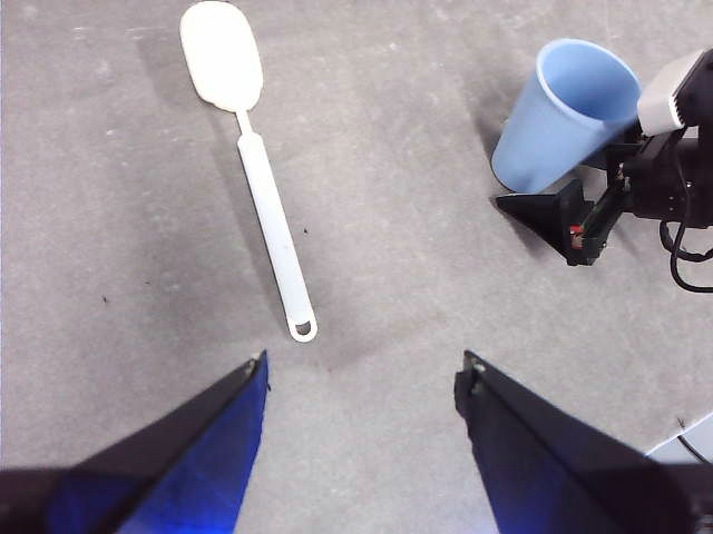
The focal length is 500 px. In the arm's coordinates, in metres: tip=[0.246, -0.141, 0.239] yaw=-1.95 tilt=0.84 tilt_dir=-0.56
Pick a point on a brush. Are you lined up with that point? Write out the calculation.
Brush: at (265, 200)
Going straight down, the gripper lands at: (297, 469)
Gap right in the picture: about -0.036 m
Gap up in the picture: about 0.185 m
Picture right, in the arm's axes = (cos(yaw), sin(yaw)) = (cos(-1.95), sin(-1.95)) = (-0.370, -0.929)
Picture up, in the arm's axes = (-sin(yaw), cos(yaw)) = (0.929, -0.370)
Move = gap right * picture right + gap up * picture up = -0.036 * (-0.370, -0.929) + 0.185 * (0.929, -0.370) = (0.185, -0.035) m
New position = tip + move = (0.246, -0.141) + (0.185, -0.035) = (0.431, -0.176) m
Length of the move = sqrt(0.185^2 + (-0.035)^2) = 0.188 m
Lined up (within 0.02 m)? 0.188 >= 0.02, so no
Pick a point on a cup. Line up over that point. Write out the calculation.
Cup: at (557, 122)
Going straight down, the gripper lands at: (297, 469)
Gap right in the picture: about 0.164 m
Gap up in the picture: about 0.225 m
Picture right, in the arm's axes = (cos(yaw), sin(yaw)) = (cos(-1.95), sin(-1.95)) = (-0.370, -0.929)
Picture up, in the arm's axes = (-sin(yaw), cos(yaw)) = (0.929, -0.370)
Move = gap right * picture right + gap up * picture up = 0.164 * (-0.370, -0.929) + 0.225 * (0.929, -0.370) = (0.148, -0.236) m
New position = tip + move = (0.246, -0.141) + (0.148, -0.236) = (0.394, -0.377) m
Length of the move = sqrt(0.148^2 + (-0.236)^2) = 0.279 m
Lined up already (within 0.02 m)? 0.279 >= 0.02, so no
